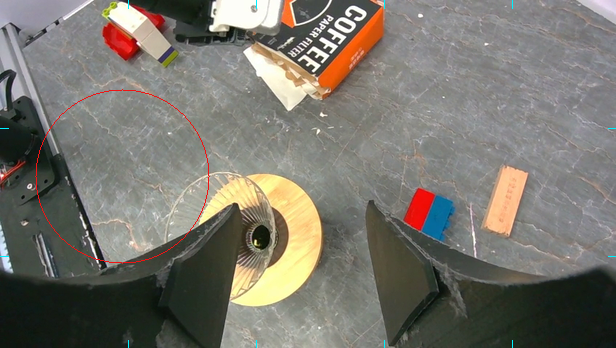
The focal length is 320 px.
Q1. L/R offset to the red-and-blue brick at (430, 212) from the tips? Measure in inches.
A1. right by 5.1 in

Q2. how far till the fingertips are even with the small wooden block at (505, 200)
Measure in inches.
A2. 4.2 in

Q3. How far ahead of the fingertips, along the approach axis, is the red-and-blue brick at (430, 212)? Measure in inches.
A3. 3.7 in

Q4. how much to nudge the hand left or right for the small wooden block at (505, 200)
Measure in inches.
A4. right by 8.4 in

